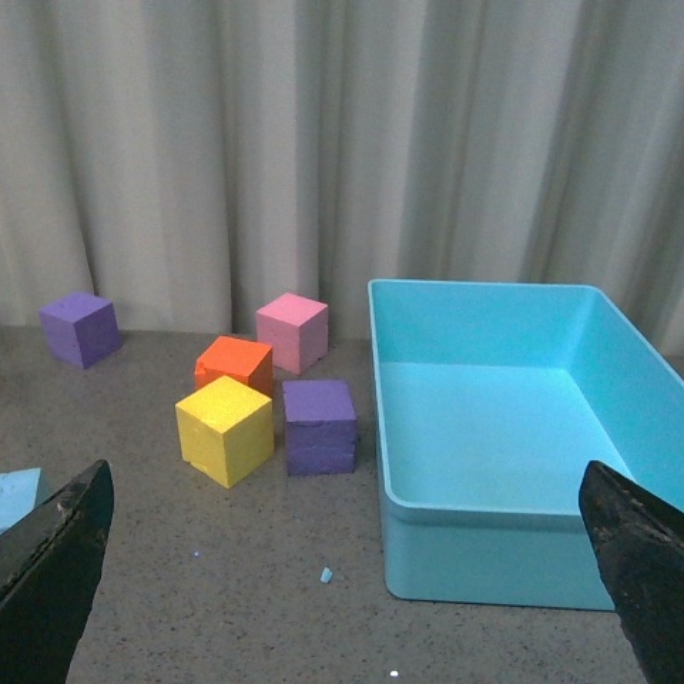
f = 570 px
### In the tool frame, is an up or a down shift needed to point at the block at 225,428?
Down.

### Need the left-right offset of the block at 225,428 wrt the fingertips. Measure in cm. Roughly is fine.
Left by 6cm.

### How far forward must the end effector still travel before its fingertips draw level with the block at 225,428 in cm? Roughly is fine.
Approx. 29cm.

